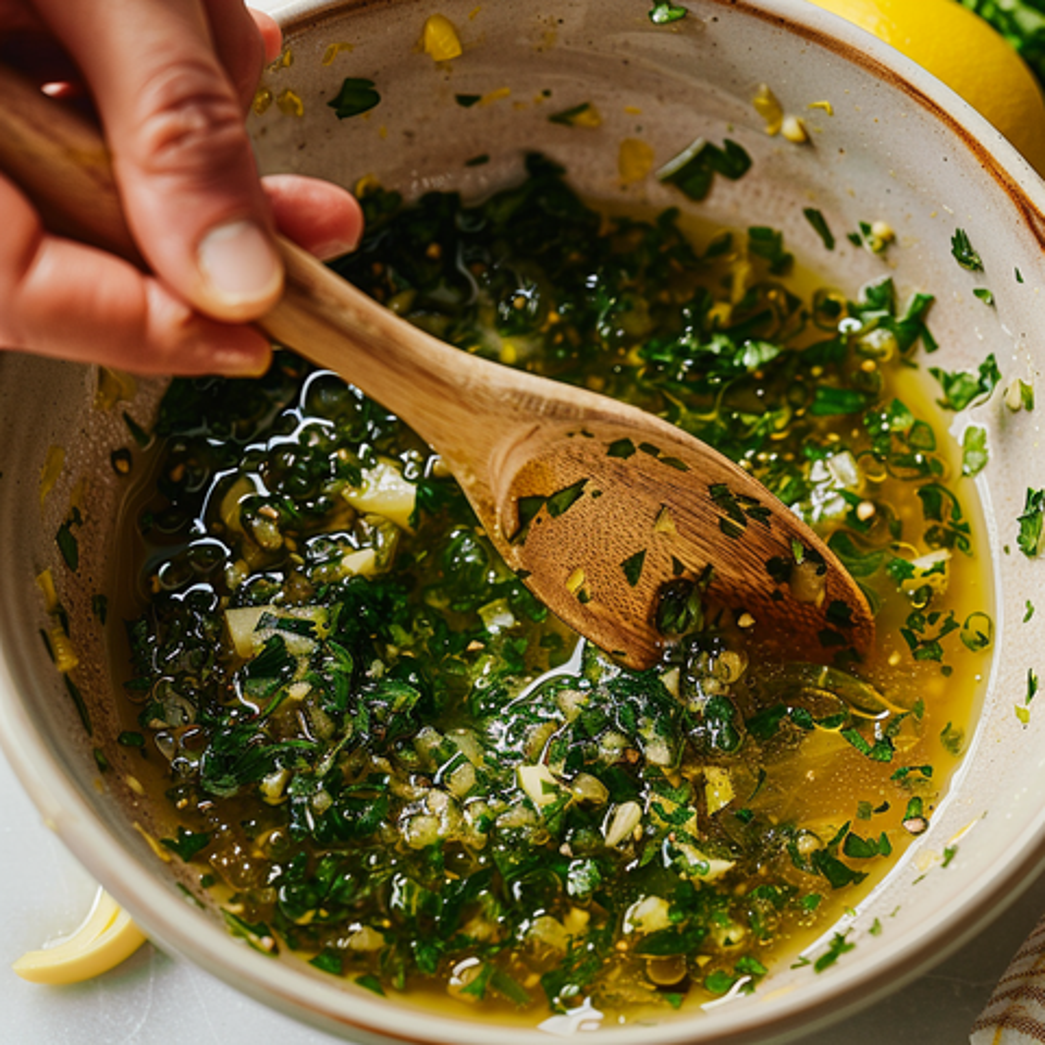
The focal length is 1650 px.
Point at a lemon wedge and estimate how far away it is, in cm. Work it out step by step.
Pixel: (85, 948)
Edge pixels: (22, 978), (131, 921)
Apparent size = √((131 - 22)² + (978 - 921)²) = 123 px
Real size ≈ 2.3 cm
Distance from the camera = focal length · real size / apparent size = 1650 · 2.3 / 123 = 30.9 cm
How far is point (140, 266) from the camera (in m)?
0.25
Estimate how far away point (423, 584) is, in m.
0.33
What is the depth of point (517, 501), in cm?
30.2
